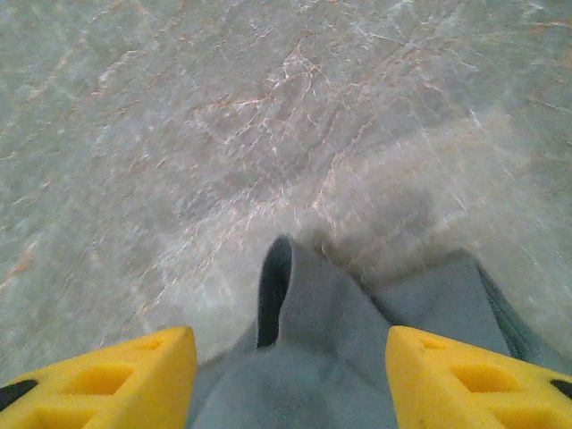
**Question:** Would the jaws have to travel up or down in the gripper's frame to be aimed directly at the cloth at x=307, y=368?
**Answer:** Go down.

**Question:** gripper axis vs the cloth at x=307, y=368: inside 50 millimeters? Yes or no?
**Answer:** no

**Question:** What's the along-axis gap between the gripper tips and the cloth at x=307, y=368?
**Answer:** About 0.058 meters along the axis.

